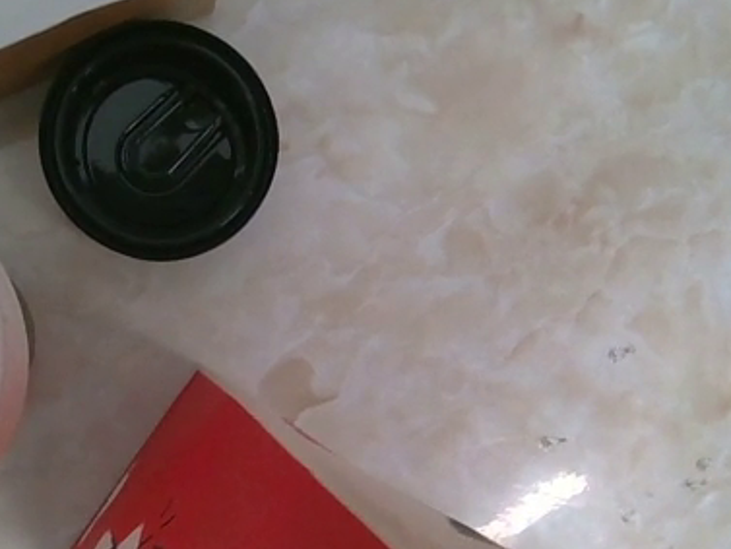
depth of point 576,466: 0.37 meters
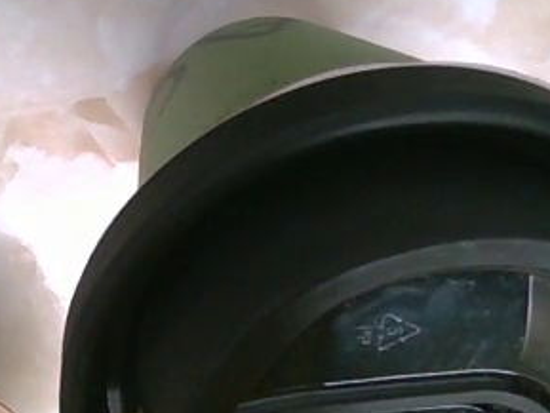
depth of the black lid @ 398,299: 0.09 meters
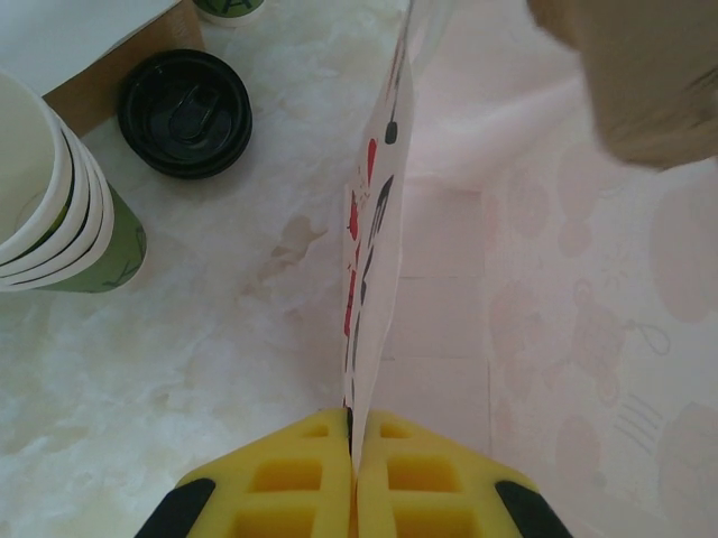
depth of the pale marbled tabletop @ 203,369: 0.31 meters
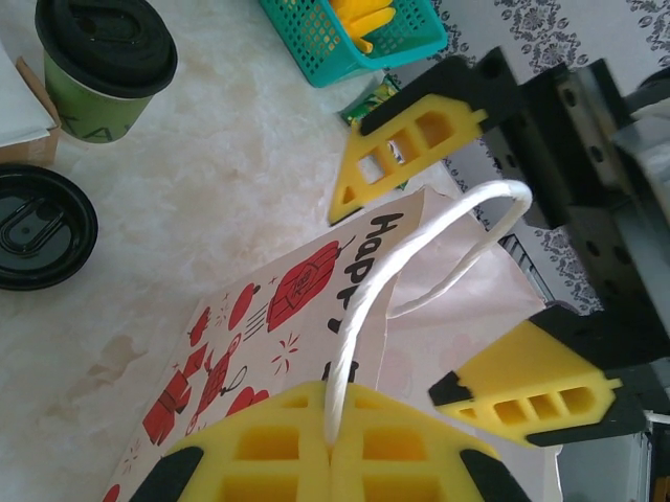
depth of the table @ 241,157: 0.46 meters
